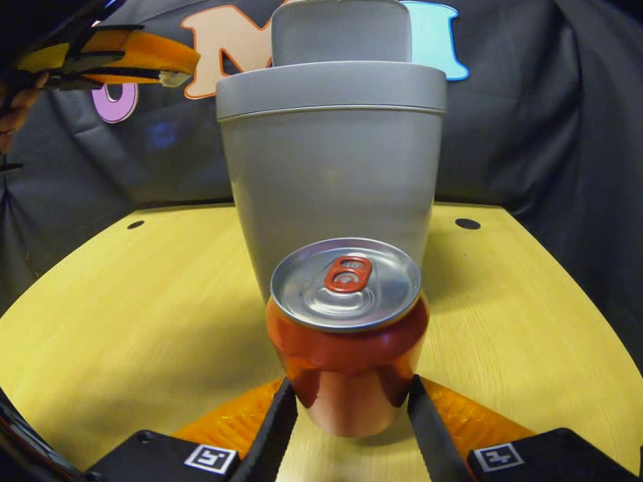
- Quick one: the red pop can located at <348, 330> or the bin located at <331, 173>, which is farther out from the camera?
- The bin.
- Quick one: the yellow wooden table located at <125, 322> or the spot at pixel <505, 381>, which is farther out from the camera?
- The yellow wooden table located at <125, 322>.
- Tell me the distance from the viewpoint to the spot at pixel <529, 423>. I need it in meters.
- The camera is 0.145 m from the spot at pixel <529, 423>.
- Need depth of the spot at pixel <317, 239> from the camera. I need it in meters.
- Around 0.258 m.
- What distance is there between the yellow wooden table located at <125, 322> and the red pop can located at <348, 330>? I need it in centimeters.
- 39.9 cm
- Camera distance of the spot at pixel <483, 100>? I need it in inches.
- It's 19.3 in away.
